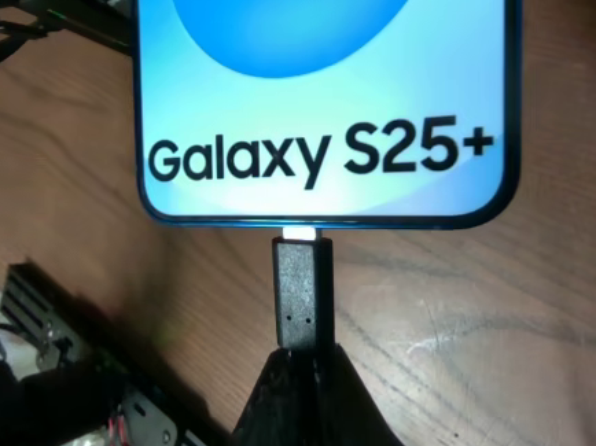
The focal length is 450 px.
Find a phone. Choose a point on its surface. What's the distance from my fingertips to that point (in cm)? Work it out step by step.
Where the fingertips would meet: pixel (294, 386), depth: about 9.5 cm
Phone: pixel (328, 85), depth: about 7.5 cm
Ahead = object depth - fingertip depth = 7.5 - 9.5 = -2.0 cm
Right of the fingertips: about 0.6 cm
Down from the fingertips: about -5.8 cm
Distance = sqrt(ahead^2 + right^2 + down^2) = sqrt((-2.0)^2 + 0.6^2 + (-5.8)^2) = 6.2 cm
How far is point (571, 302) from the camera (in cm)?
23.4
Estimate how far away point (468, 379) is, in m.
0.262
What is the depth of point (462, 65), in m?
0.069
